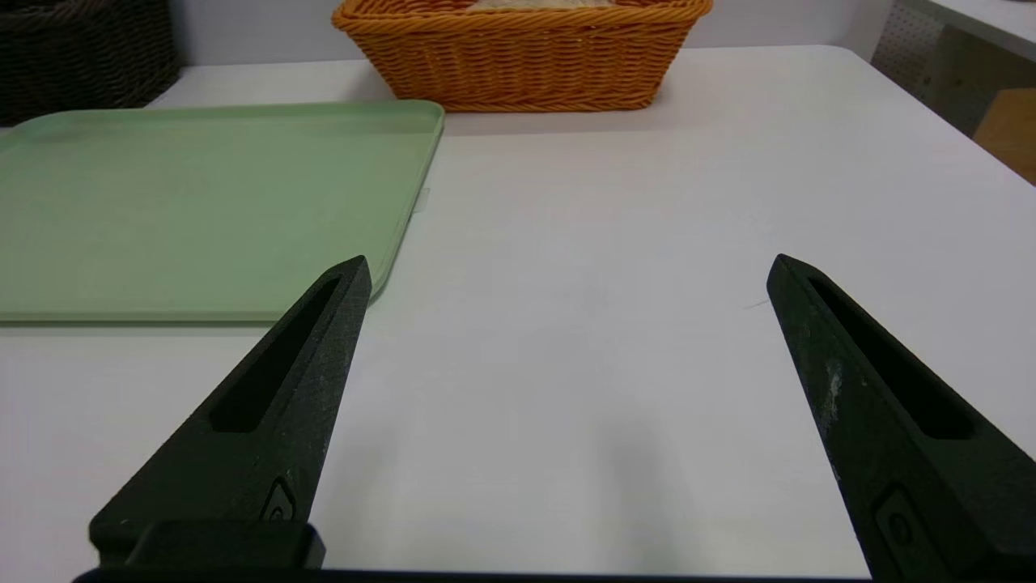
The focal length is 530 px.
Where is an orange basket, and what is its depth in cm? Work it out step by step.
Location: (527, 59)
Edge pixels: (367, 55), (675, 55)
Span in pixels = 675 − 367 = 308 px
Physical span ≈ 24.4 cm
Depth = focal length × physical span ÷ span in pixels = 530 × 24.4 ÷ 308 = 42.0 cm
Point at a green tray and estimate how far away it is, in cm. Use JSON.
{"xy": [181, 211], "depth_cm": 35.8}
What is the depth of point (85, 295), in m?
0.297
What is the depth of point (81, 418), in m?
0.232
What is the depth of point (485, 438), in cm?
21.6
